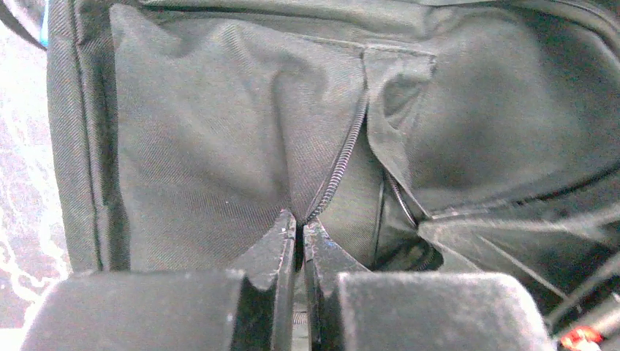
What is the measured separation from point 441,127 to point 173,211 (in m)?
0.185

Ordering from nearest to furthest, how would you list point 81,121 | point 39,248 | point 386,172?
1. point 81,121
2. point 386,172
3. point 39,248

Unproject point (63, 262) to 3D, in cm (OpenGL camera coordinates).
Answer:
(-25.4, -8.8, -32.9)

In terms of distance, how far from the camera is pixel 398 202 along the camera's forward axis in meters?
0.212

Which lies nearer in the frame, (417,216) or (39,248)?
(417,216)

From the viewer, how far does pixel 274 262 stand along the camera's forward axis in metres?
0.083

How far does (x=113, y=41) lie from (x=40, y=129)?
0.174 metres

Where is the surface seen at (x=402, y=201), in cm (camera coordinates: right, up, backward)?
(6.6, -1.5, -21.1)

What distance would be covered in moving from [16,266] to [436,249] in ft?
1.345

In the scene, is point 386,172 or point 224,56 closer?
point 224,56

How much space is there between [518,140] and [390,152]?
0.336 ft

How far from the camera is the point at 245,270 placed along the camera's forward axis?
77mm

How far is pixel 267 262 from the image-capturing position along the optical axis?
3.28 inches

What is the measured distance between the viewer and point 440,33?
7.89 inches

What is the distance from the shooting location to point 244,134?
0.179 m

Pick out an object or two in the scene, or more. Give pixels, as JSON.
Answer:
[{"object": "zipper", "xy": [338, 170]}]

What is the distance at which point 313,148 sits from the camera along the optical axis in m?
0.153

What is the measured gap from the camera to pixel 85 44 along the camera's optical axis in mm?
159
